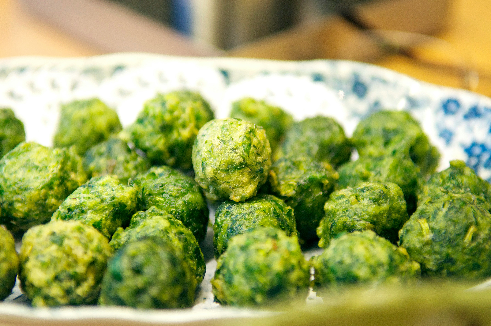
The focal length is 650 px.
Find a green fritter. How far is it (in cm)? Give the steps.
Location: (362, 262)
Opposite edges: (313, 265), (419, 264)
Span in the image = sqrt((419 - 313)**2 + (265 - 264)**2) = 106 px
Real span ~ 4.1 cm
Depth = focal length * real span / span in the image = 650 * 4.1 / 106 = 25.1 cm
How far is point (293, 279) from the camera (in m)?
0.245
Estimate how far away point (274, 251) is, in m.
0.247
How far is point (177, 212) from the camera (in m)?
0.292
